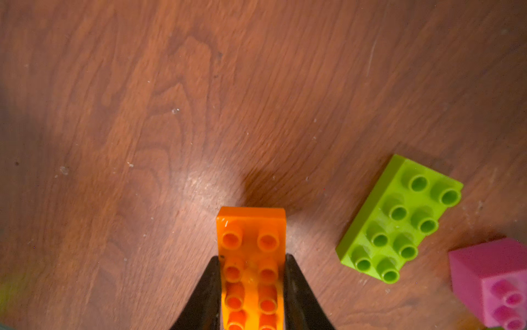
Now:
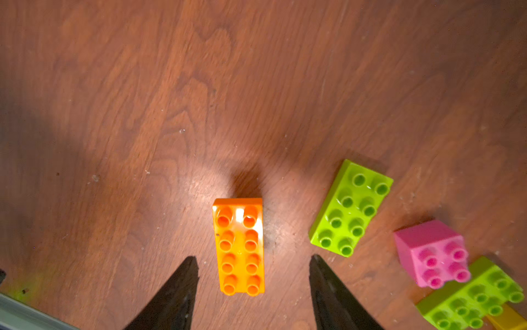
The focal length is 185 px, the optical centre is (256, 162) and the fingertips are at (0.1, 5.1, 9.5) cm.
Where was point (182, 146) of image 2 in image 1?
[175, 132]
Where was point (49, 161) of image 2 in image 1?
[5, 146]
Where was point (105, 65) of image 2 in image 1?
[71, 16]
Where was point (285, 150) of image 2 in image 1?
[313, 140]
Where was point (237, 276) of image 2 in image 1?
[246, 313]
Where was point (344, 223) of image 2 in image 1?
[390, 240]
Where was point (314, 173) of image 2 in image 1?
[350, 172]
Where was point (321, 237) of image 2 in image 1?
[358, 258]
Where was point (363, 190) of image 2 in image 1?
[420, 197]
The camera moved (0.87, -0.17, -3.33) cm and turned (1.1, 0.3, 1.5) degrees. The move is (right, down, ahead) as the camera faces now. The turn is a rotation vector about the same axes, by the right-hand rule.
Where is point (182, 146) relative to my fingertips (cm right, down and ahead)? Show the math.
Same point in image 1: (175, 132)
Lens distortion: small
With the camera's turn undone = (175, 132) rotated by (-1.1, -0.3, -1.5) degrees = (173, 138)
Disparity in x = 173 - 182 = -9 px, too small to triangulate
Estimated depth: about 13.5 cm
Right of the camera = (x - centre x) * depth / focal length = (182 - 256) * 13.5 / 185 = -5.4 cm
Down from the camera = (y - centre y) * depth / focal length = (146 - 162) * 13.5 / 185 = -1.2 cm
Offset = (right, down, depth) - fingertips = (-5.4, -1.2, 13.5) - (0.1, 5.1, 9.5) = (-5.5, -6.3, 4.0) cm
Between the fingers? no
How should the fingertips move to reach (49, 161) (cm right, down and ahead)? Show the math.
Same point in image 1: (5, 146)
Lens distortion: small
With the camera's turn undone = (5, 146) rotated by (-1.1, -0.3, -1.5) degrees = (2, 156)
Disparity in x = 2 - 49 = -47 px
Pixels from centre = 2 - 256 = -254 px
Depth = (focal length * move right - pixels from centre * move ahead) / disparity = (185 * 0.87 - (-254) * (-3.33)) / (-47) = (160.95 - 845.82) / (-47) = -684.87 / (-47) = 14.6 cm
Right of the camera = (x - centre x) * depth / focal length = (49 - 256) * 14.6 / 185 = -16.3 cm
Down from the camera = (y - centre y) * depth / focal length = (161 - 162) * 14.6 / 185 = -0.1 cm
Offset = (right, down, depth) - fingertips = (-16.3, -0.1, 14.6) - (0.1, 5.1, 9.5) = (-16.4, -5.2, 5.1) cm
Between the fingers? no
